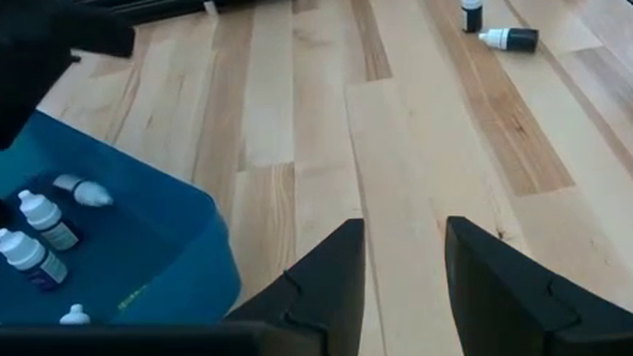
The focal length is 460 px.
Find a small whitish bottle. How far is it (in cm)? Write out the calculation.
Location: (41, 210)
Endpoints: (20, 192), (74, 245)
Size in the image = √((74 − 20)² + (245 − 192)²) = 76 px
True size ≈ 4.8 cm
Depth = focal length × true size / size in the image = 460 × 4.8 / 76 = 29.1 cm
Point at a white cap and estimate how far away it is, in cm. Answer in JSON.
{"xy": [21, 248], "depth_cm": 26.4}
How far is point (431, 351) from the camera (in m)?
0.23
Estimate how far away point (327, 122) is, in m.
0.36
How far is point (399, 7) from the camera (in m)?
0.48
